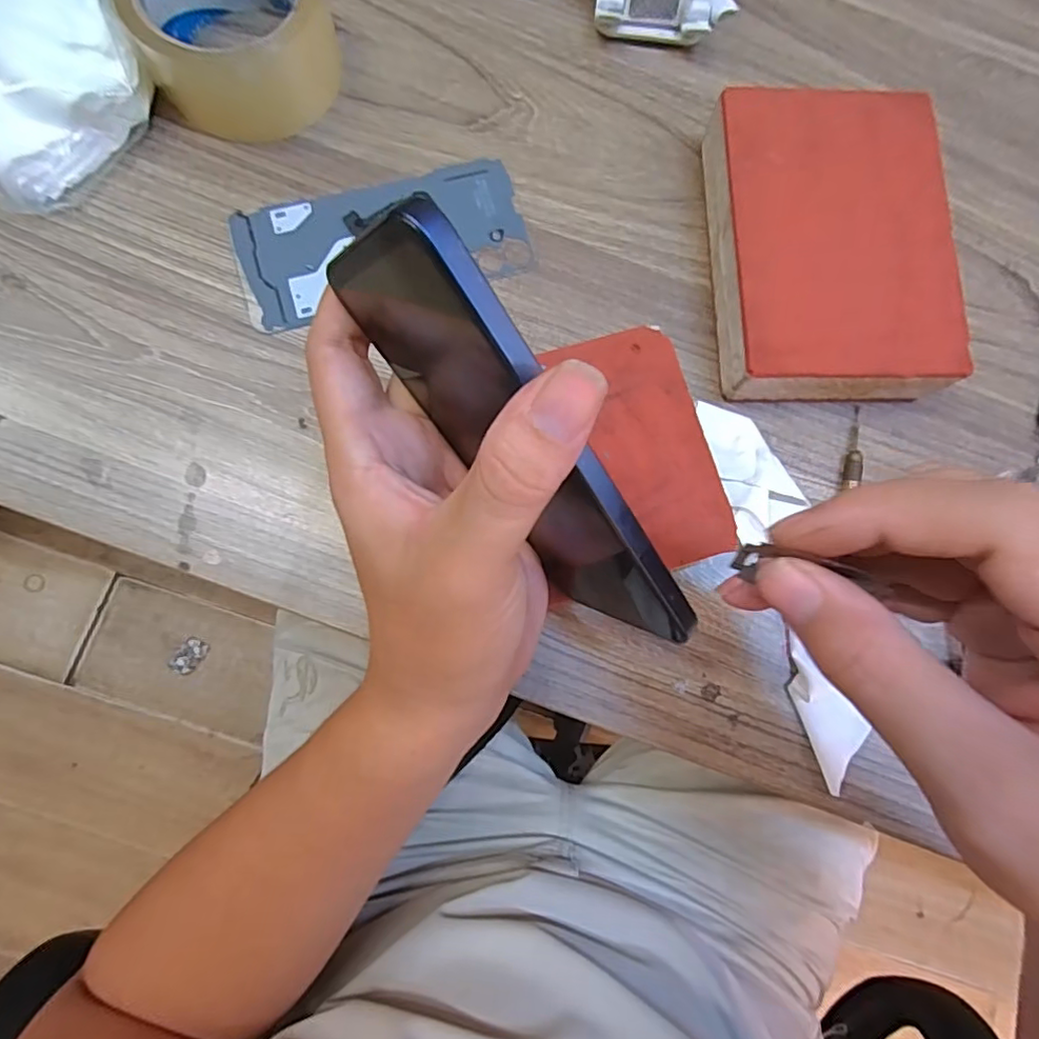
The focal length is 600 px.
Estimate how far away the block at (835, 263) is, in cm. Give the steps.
Opposite edges: (835, 90), (835, 400)
Physical span across the view ~ 16.6 cm
Apparent span = 400 - 90 = 310 px
Distance = focal length * physical span / apparent span = 600 * 16.6 / 310 = 32.1 cm
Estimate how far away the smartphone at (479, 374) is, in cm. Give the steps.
Opposite edges: (388, 207), (679, 643)
Physical span across the view ~ 18.0 cm
Apparent span = sqrt((679 - 388)**2 + (643 - 207)**2) = 524 px
Distance = focal length * physical span / apparent span = 600 * 18.0 / 524 = 20.6 cm
